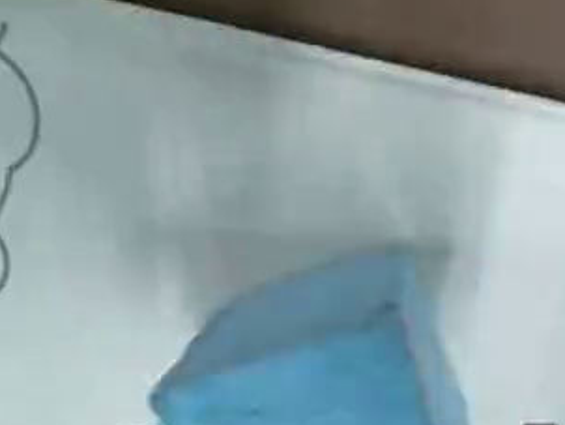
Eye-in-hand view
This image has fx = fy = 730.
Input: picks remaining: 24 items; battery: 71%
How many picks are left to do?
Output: There are 24 items left to pick.
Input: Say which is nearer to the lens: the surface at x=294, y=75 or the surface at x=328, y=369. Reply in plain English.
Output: The surface at x=328, y=369 is nearer.
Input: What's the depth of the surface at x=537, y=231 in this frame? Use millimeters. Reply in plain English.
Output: The camera is 190 mm from the surface at x=537, y=231.
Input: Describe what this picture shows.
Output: A blurry blue object with a lighter, greyish-blue upper part is in front of a pale surface with dark curved lines at the left and a brown area along the top.
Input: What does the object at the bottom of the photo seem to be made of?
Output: It looks like it could be cloth or another soft material, but the photo is too blurry to be sure.
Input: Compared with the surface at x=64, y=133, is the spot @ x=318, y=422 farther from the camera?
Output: no
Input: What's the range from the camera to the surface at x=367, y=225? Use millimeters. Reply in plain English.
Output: I'd say 201 mm.
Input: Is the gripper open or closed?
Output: I can't tell, because no gripper fingers can be clearly made out in the photo.
